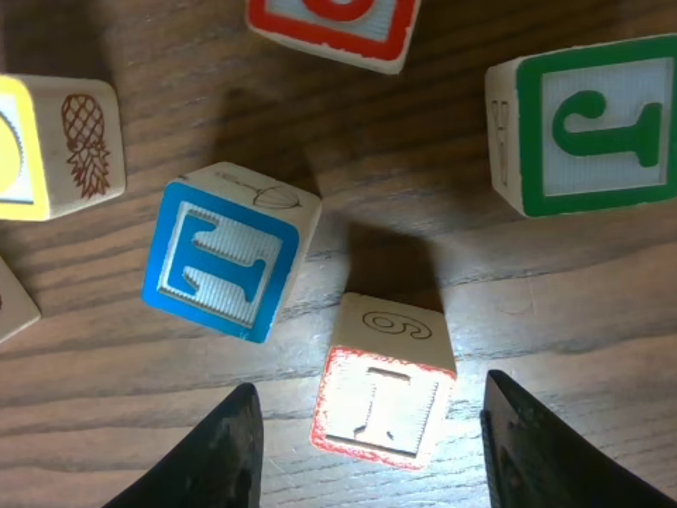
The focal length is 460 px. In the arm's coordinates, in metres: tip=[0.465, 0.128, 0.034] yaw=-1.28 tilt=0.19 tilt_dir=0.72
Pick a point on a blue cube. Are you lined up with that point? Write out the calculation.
Blue cube: pixel (227, 254)
Going straight down, the gripper lands at: (364, 392)
Gap right in the image ≈ -0.029 m
Gap up in the image ≈ 0.032 m
Image right, in the arm's axes = (cos(yaw), sin(yaw)) = (cos(-1.28), sin(-1.28)) = (0.287, -0.958)
Image up, in the arm's axes = (-sin(yaw), cos(yaw)) = (0.958, 0.287)
Move = gap right · image right + gap up · image up = -0.029 · (0.287, -0.958) + 0.032 · (0.958, 0.287) = (0.022, 0.037) m
Target = tip + move = (0.465, 0.128) + (0.022, 0.037) = (0.487, 0.165) m
Length of the move = √(0.022² + 0.037²) = 0.043 m
Lined up (within 0.02 m)? 0.043 ≥ 0.02, so no
